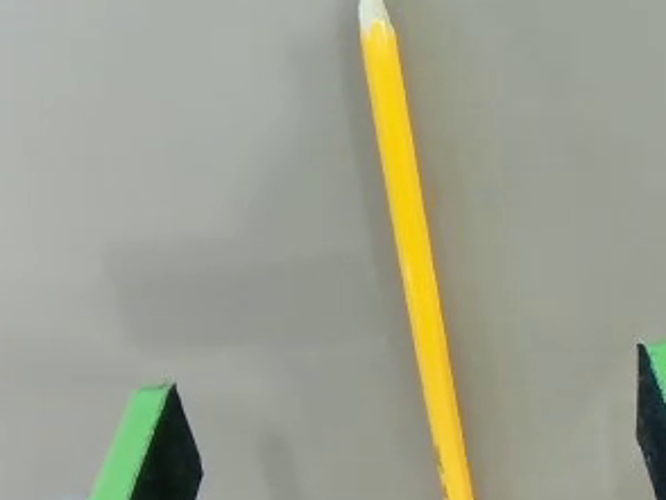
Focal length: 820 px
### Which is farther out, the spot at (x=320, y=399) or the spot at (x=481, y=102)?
spot at (x=320, y=399)

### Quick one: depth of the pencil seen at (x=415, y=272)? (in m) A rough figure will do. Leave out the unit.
0.19

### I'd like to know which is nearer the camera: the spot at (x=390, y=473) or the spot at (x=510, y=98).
spot at (x=510, y=98)

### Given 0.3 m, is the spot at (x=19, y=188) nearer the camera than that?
yes

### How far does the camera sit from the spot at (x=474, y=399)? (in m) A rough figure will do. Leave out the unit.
0.21

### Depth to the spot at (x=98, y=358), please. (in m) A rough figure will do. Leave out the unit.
0.22

